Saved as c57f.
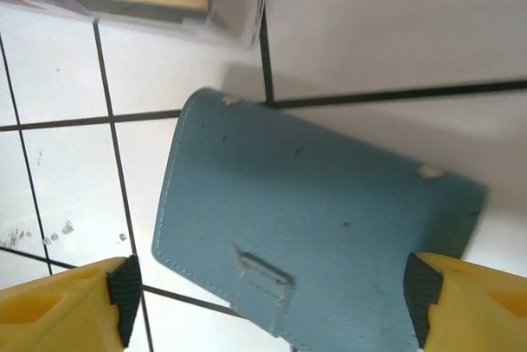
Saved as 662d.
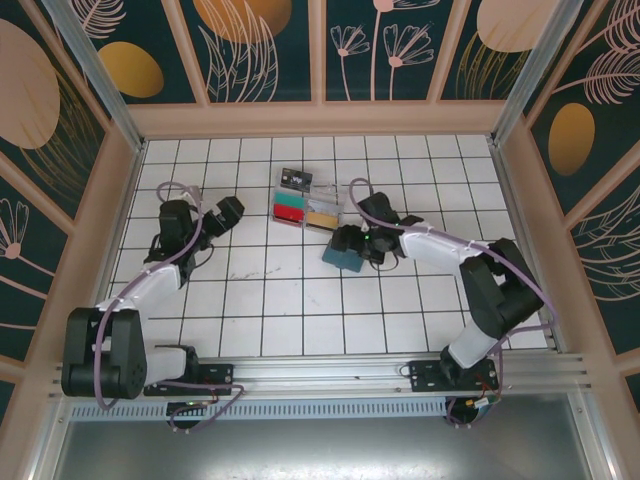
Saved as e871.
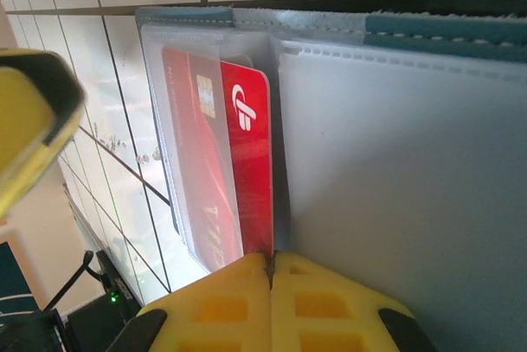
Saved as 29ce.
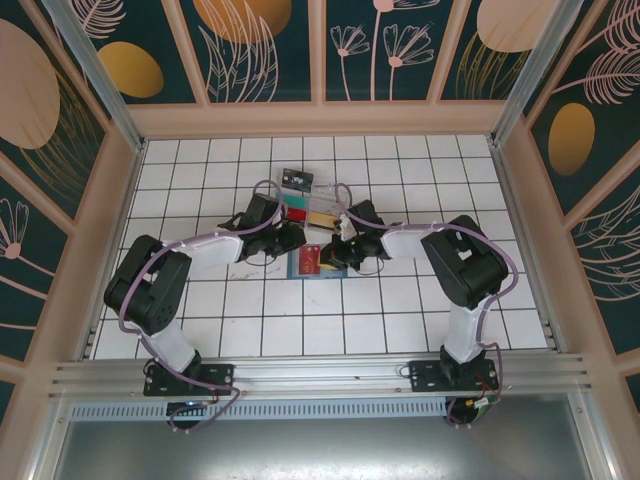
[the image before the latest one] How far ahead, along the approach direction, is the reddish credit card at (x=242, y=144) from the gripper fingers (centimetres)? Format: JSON {"estimate_cm": 0.5}
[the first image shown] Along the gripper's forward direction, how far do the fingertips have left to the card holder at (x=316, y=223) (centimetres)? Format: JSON {"estimate_cm": 2.0}
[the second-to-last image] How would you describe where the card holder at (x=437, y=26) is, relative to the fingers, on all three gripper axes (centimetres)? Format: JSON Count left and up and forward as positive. {"left_cm": -2.5, "up_cm": 6.6, "forward_cm": -1.3}
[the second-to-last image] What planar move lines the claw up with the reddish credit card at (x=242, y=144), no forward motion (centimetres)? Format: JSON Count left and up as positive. {"left_cm": 0.7, "up_cm": 3.7}
